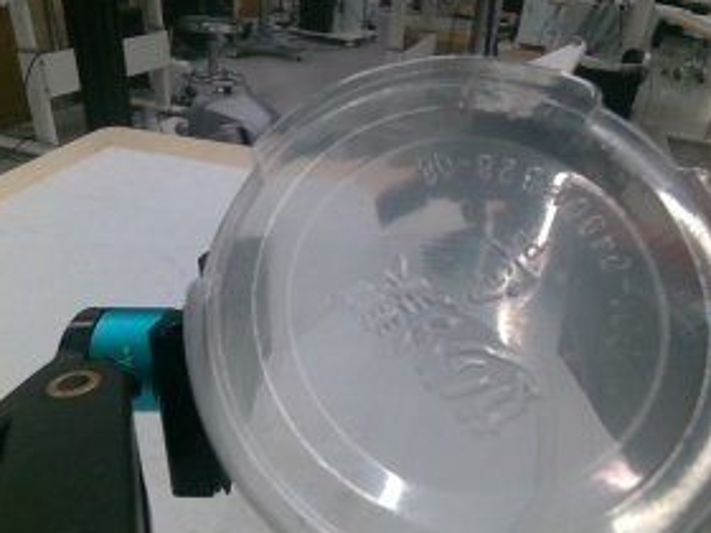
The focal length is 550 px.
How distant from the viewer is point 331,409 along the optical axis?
2.66 inches

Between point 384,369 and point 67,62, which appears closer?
point 384,369

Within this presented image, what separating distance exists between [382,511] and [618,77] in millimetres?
2748

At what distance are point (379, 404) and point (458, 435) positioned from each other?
0.010 meters

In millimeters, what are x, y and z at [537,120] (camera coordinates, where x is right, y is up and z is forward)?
(25, 20, 74)

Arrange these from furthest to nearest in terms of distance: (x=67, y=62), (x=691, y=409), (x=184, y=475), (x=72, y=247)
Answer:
(x=67, y=62), (x=72, y=247), (x=184, y=475), (x=691, y=409)

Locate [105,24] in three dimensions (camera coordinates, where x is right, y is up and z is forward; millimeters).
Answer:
(-548, 532, 1213)

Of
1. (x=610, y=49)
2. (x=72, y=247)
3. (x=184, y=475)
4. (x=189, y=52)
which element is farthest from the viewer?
(x=189, y=52)

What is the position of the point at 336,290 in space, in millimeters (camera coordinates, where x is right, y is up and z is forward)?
(-2, -3, 73)

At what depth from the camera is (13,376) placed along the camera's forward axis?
11.96 inches

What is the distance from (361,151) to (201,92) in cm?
289.7

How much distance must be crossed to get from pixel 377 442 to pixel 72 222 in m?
0.462

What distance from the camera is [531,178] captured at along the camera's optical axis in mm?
73

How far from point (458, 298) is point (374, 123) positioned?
27 millimetres

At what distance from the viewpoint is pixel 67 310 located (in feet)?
1.171

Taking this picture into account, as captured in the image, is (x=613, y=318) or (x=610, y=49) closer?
(x=613, y=318)

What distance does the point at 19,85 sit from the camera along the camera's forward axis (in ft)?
7.507

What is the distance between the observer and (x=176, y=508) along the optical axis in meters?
0.244

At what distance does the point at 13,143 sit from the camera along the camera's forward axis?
2050 mm

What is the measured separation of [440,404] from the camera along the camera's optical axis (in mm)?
67

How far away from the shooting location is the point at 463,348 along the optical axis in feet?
0.227

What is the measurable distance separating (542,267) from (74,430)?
59 mm

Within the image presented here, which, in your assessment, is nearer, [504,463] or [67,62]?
[504,463]
